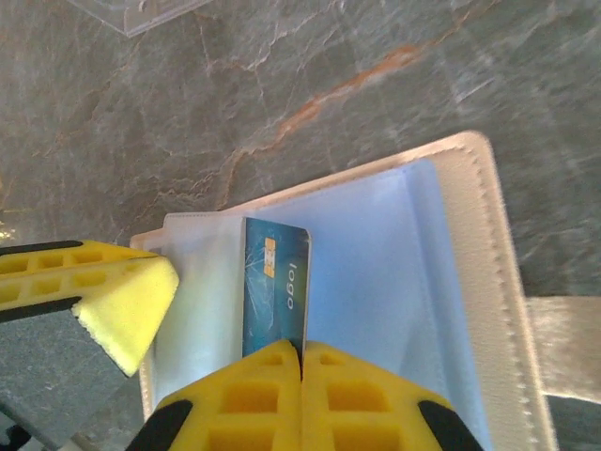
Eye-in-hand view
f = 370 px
Give the pixel coordinates of the blue credit card.
(273, 282)

Find the card holder and give the pixel.
(488, 254)

